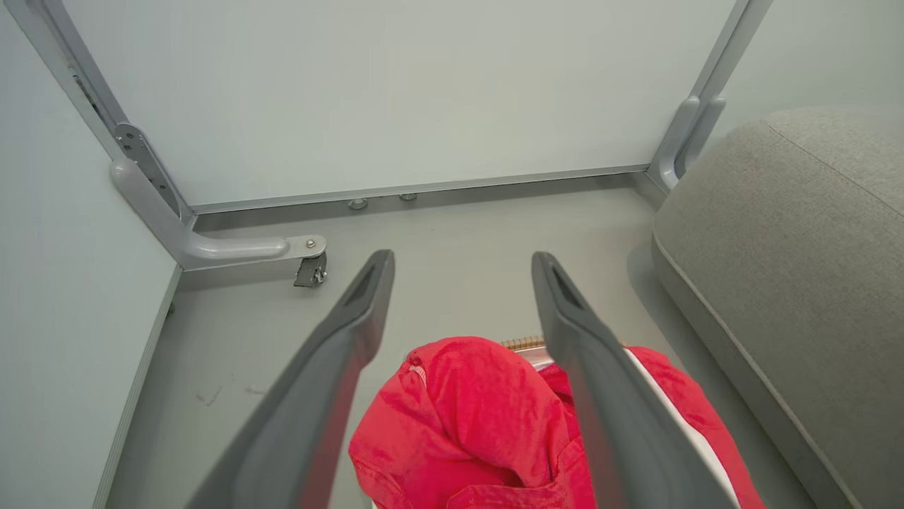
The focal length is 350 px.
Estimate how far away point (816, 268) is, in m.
0.34
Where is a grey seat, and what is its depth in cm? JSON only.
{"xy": [780, 227], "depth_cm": 36.9}
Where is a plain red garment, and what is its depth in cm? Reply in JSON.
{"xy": [466, 440], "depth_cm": 32.9}
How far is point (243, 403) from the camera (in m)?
0.46
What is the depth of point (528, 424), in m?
0.31
